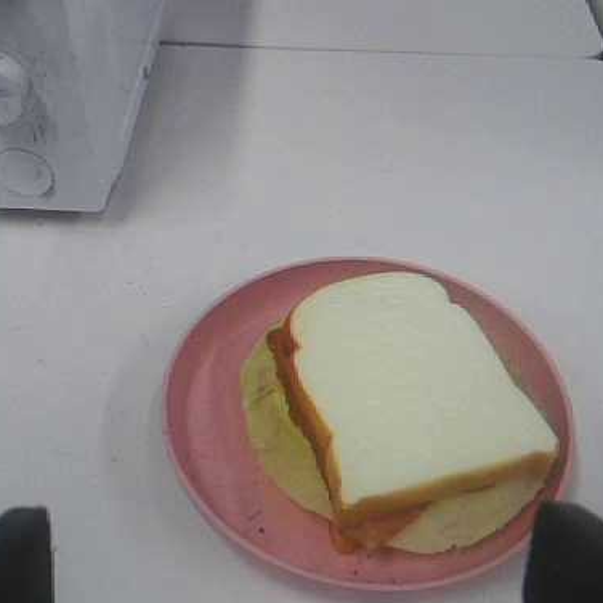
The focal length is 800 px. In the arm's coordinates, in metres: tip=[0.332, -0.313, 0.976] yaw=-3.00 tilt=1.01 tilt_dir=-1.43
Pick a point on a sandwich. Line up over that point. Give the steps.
Sandwich: pixel (411, 401)
Going straight down, the gripper lands: below the image
Offset right in the image ≈ 0.065 m
Offset up in the image ≈ 0.160 m
Image right, in the arm's axes = (cos(yaw), sin(yaw)) = (cos(-3.00), sin(-3.00)) = (-0.990, -0.141)
Image up, in the arm's axes = (-sin(yaw), cos(yaw)) = (0.141, -0.990)
Move = offset right * image right + offset up * image up = 0.065 * (-0.990, -0.141) + 0.160 * (0.141, -0.990) = (-0.042, -0.168) m
New position = tip + move = (0.332, -0.313) + (-0.042, -0.168) = (0.290, -0.481) m
Distance to move = sqrt((-0.042)^2 + (-0.168)^2) = 0.173 m
Lined up to begin with (within 0.02 m)? 0.173 >= 0.02, so no
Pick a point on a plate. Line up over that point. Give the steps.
Plate: pixel (212, 417)
Going straight down, the gripper lands: below the image
Offset right in the image ≈ -0.032 m
Offset up in the image ≈ 0.182 m
Image right, in the arm's axes = (cos(yaw), sin(yaw)) = (cos(-3.00), sin(-3.00)) = (-0.990, -0.141)
Image up, in the arm's axes = (-sin(yaw), cos(yaw)) = (0.141, -0.990)
Move = offset right * image right + offset up * image up = -0.032 * (-0.990, -0.141) + 0.182 * (0.141, -0.990) = (0.057, -0.176) m
New position = tip + move = (0.332, -0.313) + (0.057, -0.176) = (0.389, -0.489) m
Distance to move = sqrt(0.057^2 + (-0.176)^2) = 0.185 m
Lined up to begin with (within 0.02 m)? 0.185 >= 0.02, so no
